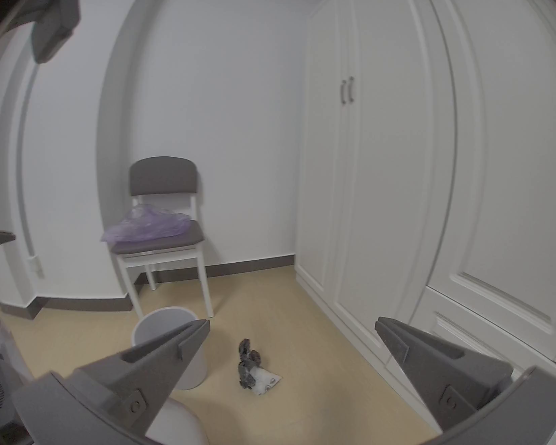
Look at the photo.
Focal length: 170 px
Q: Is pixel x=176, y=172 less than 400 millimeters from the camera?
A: no
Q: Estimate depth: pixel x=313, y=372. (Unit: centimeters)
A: 51.6 centimeters
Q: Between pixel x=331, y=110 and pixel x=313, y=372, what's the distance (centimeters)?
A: 108.9 centimeters
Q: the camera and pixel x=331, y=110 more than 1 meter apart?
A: no
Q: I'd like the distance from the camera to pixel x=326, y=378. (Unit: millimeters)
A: 487 millimeters
